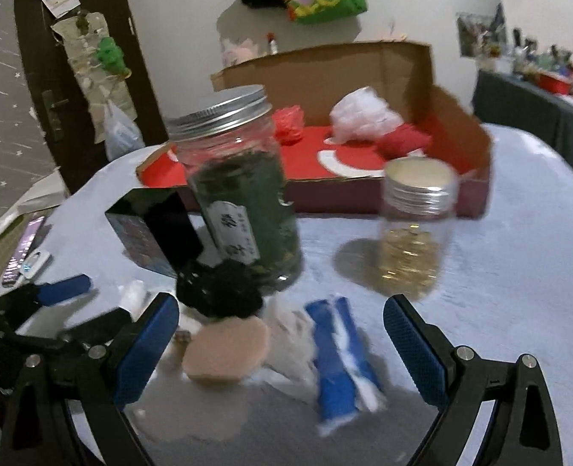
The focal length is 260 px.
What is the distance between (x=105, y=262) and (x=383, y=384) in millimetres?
286

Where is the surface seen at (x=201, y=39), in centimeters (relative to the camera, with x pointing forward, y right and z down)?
(109.0, -45.8, -104.6)

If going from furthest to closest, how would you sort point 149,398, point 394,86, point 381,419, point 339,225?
point 394,86, point 339,225, point 149,398, point 381,419

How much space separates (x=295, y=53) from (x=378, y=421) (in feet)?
1.512

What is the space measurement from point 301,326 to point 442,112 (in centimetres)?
30.8

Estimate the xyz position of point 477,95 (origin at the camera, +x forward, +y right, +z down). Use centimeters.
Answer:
(88.1, 92.7, -64.5)

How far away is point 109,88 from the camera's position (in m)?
0.984

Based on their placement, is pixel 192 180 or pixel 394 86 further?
pixel 394 86

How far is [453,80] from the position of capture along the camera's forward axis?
0.913 m

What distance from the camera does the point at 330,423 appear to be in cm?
10.2

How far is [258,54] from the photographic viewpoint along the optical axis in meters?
1.098

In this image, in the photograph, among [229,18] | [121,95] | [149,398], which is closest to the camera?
[149,398]

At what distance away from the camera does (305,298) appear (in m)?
0.168

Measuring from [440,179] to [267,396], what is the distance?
0.141m

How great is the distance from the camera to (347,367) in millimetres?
111

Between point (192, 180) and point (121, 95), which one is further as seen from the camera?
point (121, 95)

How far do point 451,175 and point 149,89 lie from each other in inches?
69.08

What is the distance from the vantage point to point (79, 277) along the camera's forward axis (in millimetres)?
181

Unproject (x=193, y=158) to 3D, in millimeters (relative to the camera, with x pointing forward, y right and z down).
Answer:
(119, -45, -36)

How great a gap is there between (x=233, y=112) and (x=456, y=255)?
17.5 centimetres

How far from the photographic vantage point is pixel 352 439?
3.67 inches

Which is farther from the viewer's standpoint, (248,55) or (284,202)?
(248,55)

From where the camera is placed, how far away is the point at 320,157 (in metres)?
0.314
